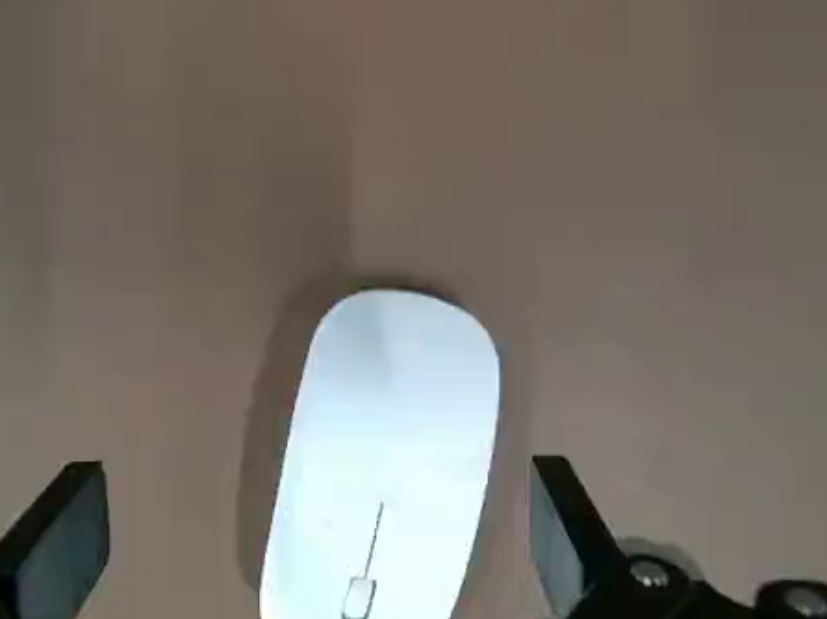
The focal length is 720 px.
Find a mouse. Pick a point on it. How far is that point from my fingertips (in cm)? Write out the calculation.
Where the fingertips would meet: pixel (324, 464), depth ≈ 15.6 cm
Mouse: pixel (388, 454), depth ≈ 19.4 cm
Ahead = object depth − fingertip depth = 19.4 − 15.6 = 3.8 cm
Right of the fingertips ≈ 1.5 cm
Down from the fingertips ≈ 1.1 cm
Straight-line distance = √(ahead² + right² + down²) = √(3.8² + 1.5² + 1.1²) = 4.2 cm
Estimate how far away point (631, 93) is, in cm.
20.7
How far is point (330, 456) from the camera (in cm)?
19.3
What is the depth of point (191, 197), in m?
0.200
